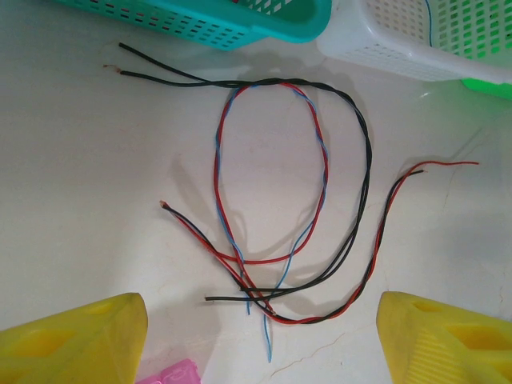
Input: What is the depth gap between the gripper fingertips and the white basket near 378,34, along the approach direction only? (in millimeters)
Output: 208 mm
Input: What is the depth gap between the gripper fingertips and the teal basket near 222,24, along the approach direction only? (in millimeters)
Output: 151 mm
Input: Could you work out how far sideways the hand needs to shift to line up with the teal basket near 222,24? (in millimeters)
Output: 24 mm to the left
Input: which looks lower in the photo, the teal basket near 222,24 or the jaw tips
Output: the jaw tips
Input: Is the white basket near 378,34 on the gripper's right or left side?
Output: right
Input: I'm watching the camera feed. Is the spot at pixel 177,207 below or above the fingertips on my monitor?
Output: above
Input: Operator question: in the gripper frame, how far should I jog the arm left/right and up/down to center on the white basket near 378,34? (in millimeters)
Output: 93 mm to the right and 77 mm up
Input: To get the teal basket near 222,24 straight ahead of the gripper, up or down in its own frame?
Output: up
